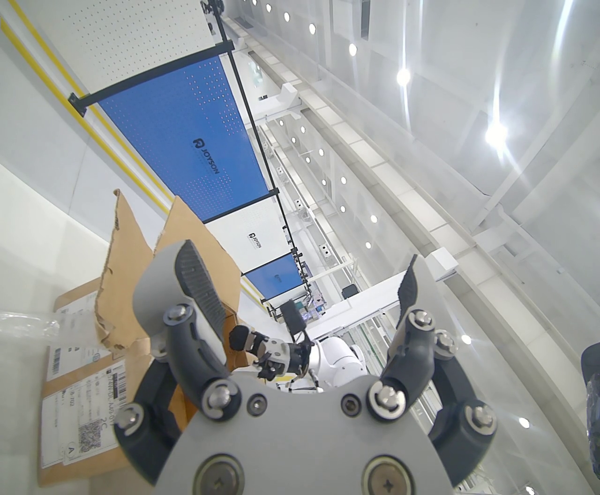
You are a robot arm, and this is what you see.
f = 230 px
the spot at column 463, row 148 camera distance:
6.29 metres
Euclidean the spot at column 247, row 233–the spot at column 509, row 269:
8.13 metres
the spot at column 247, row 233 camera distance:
3.14 metres
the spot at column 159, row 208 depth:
2.15 metres
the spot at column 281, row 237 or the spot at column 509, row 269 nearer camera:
the spot at column 281, row 237
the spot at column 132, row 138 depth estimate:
1.80 metres
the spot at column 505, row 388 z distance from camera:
6.28 metres
